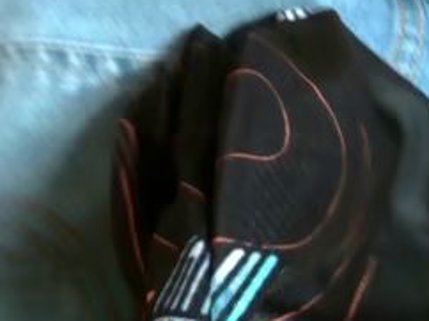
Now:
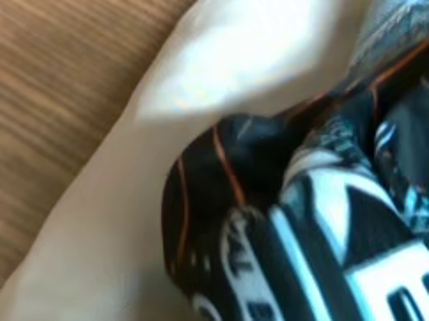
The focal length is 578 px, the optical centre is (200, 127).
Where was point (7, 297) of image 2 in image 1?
out of view
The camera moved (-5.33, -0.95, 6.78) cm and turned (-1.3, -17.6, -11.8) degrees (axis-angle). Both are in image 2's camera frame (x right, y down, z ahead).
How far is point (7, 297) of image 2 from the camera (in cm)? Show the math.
Same point in image 1: out of view, so can't triangulate
Estimated depth ≈ 12.9 cm
